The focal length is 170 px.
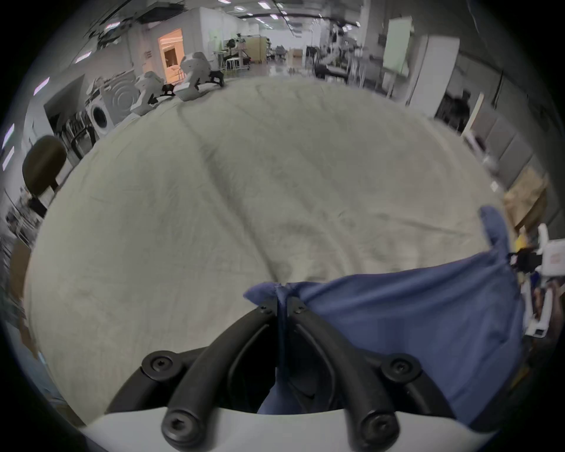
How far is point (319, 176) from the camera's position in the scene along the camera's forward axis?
18.3 cm

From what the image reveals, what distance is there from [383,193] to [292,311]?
173mm

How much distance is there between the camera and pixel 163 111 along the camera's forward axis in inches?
13.36

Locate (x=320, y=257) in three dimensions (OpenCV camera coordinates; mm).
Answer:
(31, 25, 132)

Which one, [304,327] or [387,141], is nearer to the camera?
[304,327]

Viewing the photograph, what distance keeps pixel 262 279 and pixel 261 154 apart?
0.504 feet

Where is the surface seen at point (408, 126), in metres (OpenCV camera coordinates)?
(0.374, -0.300, 0.345)

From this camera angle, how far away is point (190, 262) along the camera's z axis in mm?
125

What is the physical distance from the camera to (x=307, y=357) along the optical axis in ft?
0.210

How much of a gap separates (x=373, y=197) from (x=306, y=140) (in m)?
0.127

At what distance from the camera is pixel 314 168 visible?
189 mm

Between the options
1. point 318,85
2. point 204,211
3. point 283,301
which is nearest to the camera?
point 283,301

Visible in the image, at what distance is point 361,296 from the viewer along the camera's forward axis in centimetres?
11.0

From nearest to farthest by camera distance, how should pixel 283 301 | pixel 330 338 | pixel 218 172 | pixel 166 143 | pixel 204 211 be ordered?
pixel 330 338 < pixel 283 301 < pixel 204 211 < pixel 218 172 < pixel 166 143

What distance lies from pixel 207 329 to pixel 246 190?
0.131m

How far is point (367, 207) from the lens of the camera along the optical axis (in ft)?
0.541

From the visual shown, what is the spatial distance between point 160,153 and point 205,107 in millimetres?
202

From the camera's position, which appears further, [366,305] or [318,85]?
[318,85]

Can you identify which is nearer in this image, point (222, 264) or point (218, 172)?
point (222, 264)

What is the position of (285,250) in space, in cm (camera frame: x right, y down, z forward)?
(0.2, 1.9, 13.4)

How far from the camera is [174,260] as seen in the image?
124 millimetres

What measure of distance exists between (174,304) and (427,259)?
248 millimetres

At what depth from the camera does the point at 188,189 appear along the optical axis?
165mm
